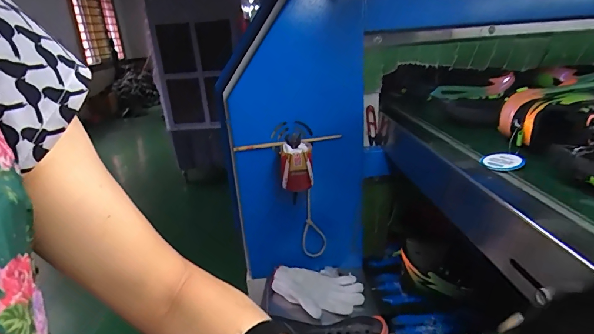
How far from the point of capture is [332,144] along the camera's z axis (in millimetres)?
835

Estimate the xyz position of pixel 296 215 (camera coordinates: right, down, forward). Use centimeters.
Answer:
(-0.2, 11.0, 81.0)

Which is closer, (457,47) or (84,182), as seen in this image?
(84,182)

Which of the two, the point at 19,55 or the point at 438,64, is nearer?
the point at 19,55

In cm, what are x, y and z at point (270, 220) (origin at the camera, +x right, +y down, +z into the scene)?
(-6.1, 12.1, 81.6)

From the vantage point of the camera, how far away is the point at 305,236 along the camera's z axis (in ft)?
2.734

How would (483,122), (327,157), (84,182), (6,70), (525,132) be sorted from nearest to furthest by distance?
(6,70)
(84,182)
(525,132)
(483,122)
(327,157)

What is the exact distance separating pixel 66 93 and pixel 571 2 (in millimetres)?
1072

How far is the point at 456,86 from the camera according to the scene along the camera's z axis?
830mm

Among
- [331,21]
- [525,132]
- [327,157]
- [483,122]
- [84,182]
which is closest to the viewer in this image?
[84,182]

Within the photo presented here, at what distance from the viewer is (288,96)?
0.846 metres

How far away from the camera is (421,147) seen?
0.554 meters

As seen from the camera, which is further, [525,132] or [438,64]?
[438,64]

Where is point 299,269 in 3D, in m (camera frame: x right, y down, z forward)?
(0.006, 0.238, 0.834)

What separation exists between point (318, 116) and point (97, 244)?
61.4 centimetres

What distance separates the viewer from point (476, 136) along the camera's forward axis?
0.633 metres

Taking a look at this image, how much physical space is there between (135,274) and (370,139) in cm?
61.4

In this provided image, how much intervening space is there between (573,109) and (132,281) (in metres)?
0.570

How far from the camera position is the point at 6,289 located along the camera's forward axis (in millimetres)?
166

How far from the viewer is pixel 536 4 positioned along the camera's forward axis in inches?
34.48

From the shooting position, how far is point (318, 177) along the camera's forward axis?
899 millimetres

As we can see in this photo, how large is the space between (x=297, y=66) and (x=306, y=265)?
1.525 ft

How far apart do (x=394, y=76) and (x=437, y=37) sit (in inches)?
5.08
